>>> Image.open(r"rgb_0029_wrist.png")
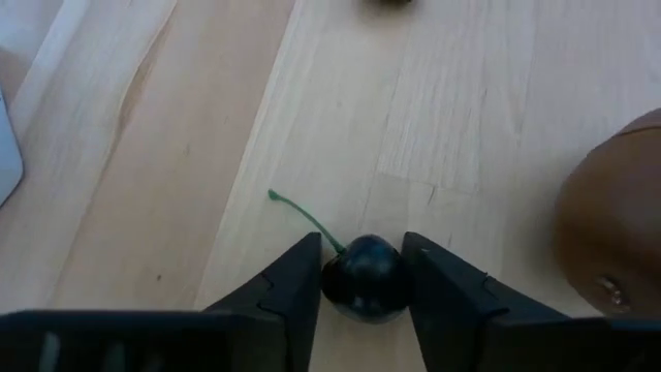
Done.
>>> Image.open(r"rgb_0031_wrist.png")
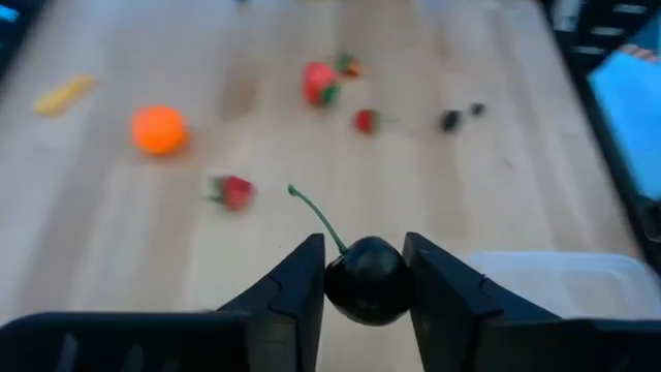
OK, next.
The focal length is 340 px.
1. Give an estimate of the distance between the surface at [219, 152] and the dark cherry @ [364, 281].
30.9 centimeters
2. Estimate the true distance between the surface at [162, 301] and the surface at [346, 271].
26.8 centimeters
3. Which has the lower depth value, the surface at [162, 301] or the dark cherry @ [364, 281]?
the dark cherry @ [364, 281]
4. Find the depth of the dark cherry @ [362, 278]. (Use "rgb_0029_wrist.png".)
9.0 centimeters
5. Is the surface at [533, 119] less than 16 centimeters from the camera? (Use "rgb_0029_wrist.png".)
yep
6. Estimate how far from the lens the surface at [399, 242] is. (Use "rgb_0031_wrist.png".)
33.4 centimeters
